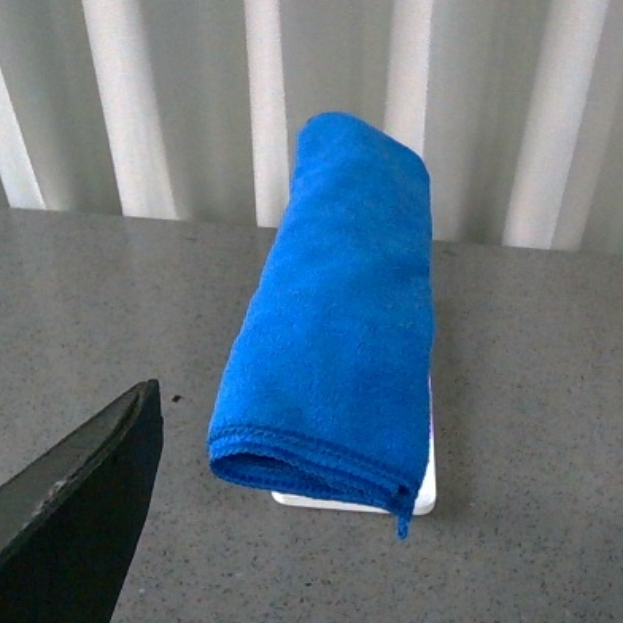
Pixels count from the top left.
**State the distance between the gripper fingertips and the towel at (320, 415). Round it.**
19 cm

